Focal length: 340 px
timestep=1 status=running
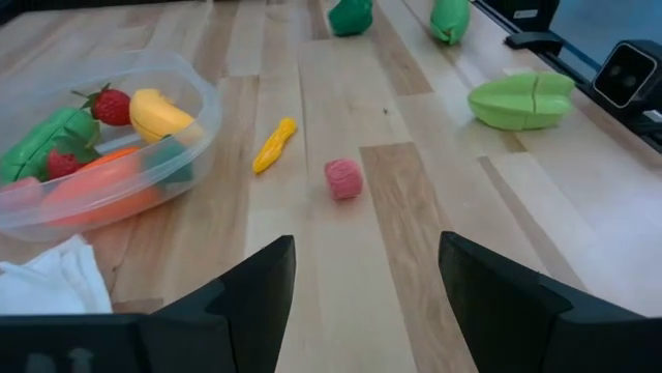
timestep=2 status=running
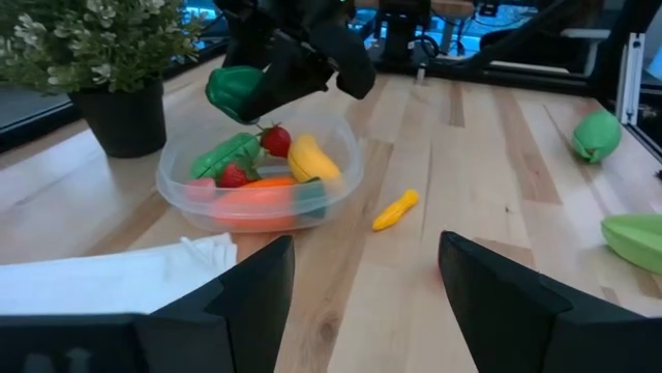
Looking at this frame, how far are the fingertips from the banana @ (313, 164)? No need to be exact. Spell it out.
twenty-one centimetres

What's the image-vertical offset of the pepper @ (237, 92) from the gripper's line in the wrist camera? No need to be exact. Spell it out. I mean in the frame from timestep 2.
four centimetres up

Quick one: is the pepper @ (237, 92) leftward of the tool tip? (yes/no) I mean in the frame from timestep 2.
yes

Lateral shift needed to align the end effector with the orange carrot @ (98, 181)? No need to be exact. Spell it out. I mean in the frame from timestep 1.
fifteen centimetres to the left

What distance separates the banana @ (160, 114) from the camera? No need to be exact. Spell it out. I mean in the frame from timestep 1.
twenty-six centimetres

